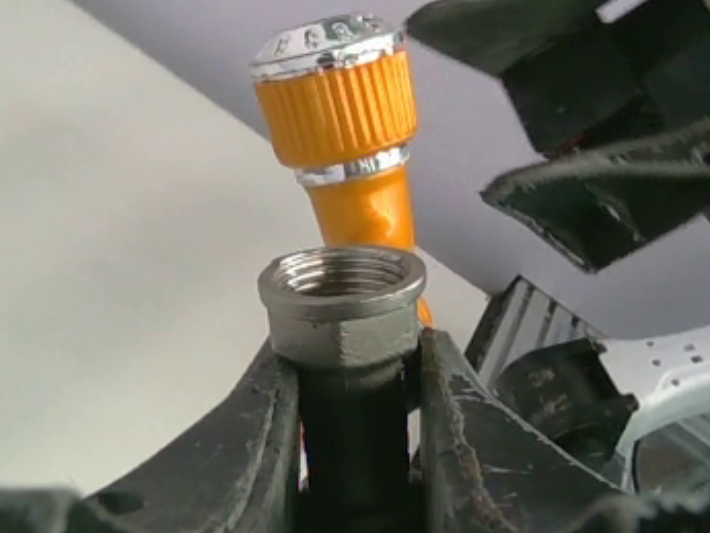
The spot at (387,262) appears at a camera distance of 133 mm.
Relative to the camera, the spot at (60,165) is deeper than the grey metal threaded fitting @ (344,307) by 551 mm.
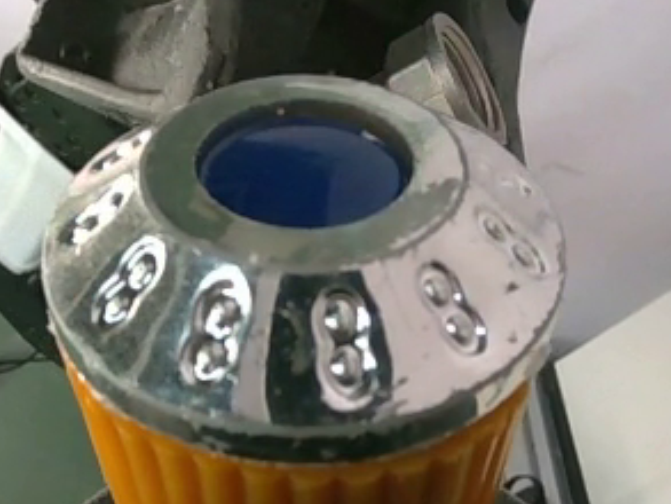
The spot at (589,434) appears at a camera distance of 672 mm.
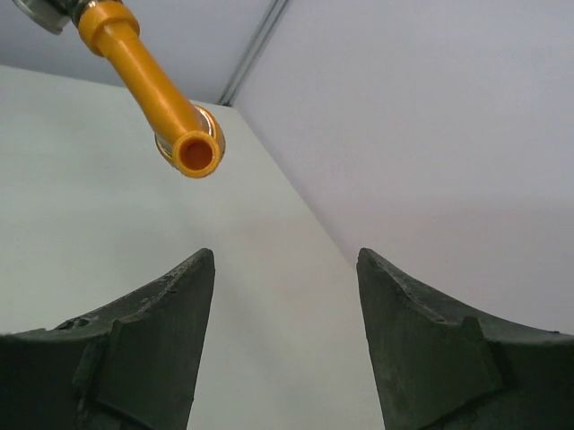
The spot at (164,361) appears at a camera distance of 87 mm.
